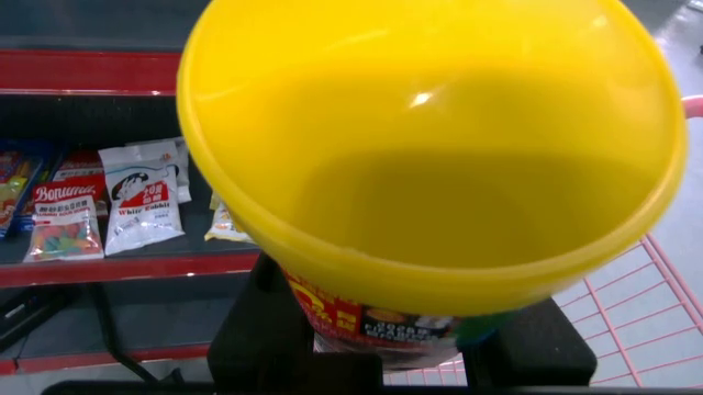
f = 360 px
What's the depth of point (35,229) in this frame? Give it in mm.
625

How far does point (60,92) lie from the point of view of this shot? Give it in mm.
330

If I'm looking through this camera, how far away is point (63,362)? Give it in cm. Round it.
89

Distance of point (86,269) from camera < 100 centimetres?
Yes

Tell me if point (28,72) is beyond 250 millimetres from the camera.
Yes

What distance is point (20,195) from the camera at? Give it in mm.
653

